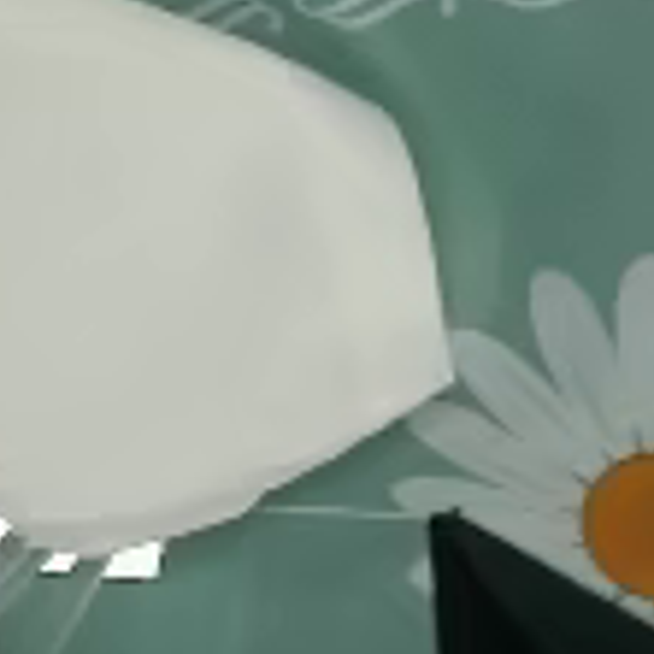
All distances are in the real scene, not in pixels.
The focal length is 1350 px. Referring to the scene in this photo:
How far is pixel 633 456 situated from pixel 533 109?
78 millimetres

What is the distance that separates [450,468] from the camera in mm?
312

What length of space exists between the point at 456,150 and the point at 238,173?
0.048m

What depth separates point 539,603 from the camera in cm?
16.3

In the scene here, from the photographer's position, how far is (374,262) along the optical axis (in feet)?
0.963

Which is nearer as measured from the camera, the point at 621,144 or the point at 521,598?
the point at 521,598

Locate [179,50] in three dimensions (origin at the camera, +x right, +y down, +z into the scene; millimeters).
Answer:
(-32, -60, 286)

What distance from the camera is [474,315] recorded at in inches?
11.59

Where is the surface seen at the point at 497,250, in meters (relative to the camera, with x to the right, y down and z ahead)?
(0.036, -0.016, 0.287)

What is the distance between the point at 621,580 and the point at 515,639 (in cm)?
14.9

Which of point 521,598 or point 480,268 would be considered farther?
point 480,268

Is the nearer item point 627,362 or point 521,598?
point 521,598

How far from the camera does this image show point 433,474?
0.315m

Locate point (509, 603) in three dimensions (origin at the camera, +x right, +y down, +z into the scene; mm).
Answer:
(21, 33, 164)

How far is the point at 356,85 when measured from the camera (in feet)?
0.925

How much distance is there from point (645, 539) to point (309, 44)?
0.420 feet

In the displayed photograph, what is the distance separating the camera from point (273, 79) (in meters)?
0.282

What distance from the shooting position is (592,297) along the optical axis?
28.4cm

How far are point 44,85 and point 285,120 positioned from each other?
0.058 meters

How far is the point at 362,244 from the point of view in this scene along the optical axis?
0.293m
